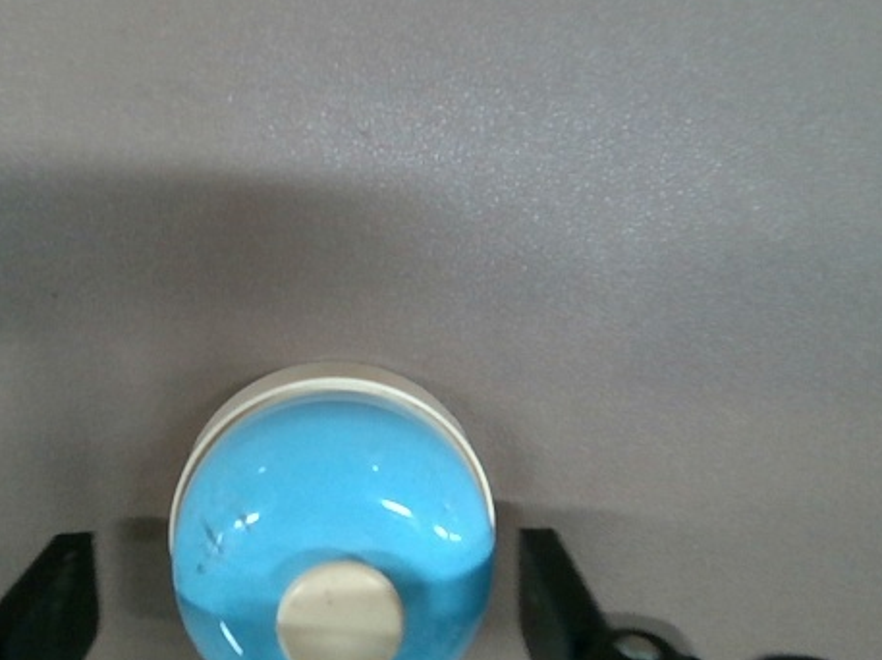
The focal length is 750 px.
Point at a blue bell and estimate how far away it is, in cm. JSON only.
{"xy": [329, 583], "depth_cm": 11.3}
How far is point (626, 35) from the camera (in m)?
0.148
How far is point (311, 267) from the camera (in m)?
0.150
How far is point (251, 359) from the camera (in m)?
0.152
